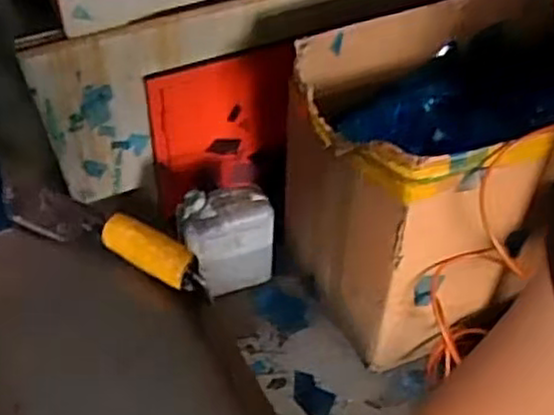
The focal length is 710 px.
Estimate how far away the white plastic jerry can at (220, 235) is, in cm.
158.0
